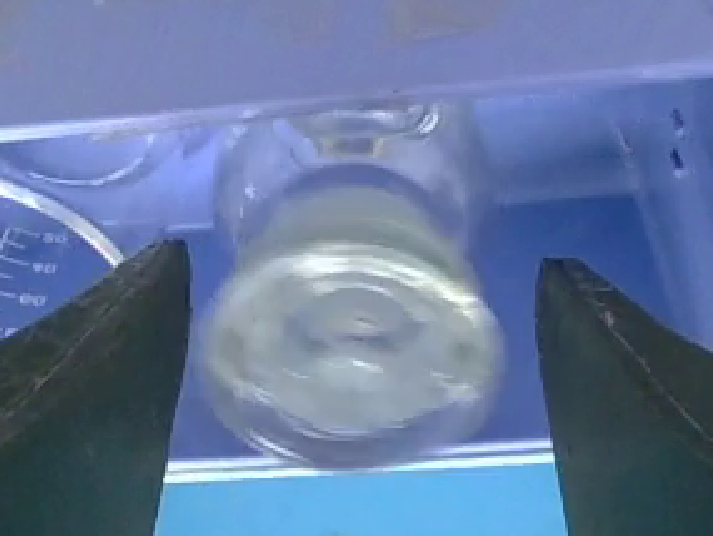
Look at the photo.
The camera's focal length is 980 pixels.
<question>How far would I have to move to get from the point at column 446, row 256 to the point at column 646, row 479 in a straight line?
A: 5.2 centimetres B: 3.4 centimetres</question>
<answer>A: 5.2 centimetres</answer>
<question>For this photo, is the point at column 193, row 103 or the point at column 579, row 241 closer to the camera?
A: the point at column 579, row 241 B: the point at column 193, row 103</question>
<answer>B: the point at column 193, row 103</answer>
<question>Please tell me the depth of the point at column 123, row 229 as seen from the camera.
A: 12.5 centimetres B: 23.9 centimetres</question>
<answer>B: 23.9 centimetres</answer>
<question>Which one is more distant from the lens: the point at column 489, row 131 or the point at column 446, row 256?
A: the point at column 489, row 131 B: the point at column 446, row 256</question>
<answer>A: the point at column 489, row 131</answer>
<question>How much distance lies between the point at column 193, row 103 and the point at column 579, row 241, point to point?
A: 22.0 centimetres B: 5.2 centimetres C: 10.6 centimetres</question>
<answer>C: 10.6 centimetres</answer>
